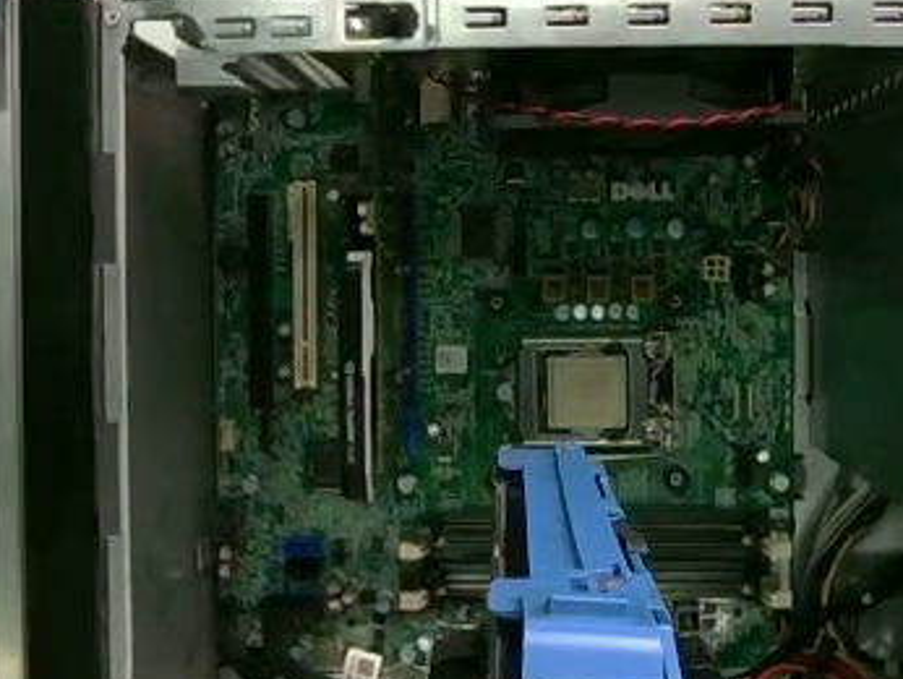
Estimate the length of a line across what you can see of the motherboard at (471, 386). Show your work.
True size ~ 24.2 cm
Edges: (216, 388), (790, 385)
Apparent size = sqrt((790 - 216)**2 + (388 - 385)**2) = 574 px
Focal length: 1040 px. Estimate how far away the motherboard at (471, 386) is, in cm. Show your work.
Depth = focal length * true size / apparent size = 1040 * 24.2 / 574 = 43.8 cm
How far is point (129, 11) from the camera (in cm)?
28.8
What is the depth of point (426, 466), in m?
0.434
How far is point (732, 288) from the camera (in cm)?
43.3
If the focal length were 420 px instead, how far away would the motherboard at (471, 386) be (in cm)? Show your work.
Depth = focal length * true size / apparent size = 420 * 24.2 / 574 = 17.7 cm
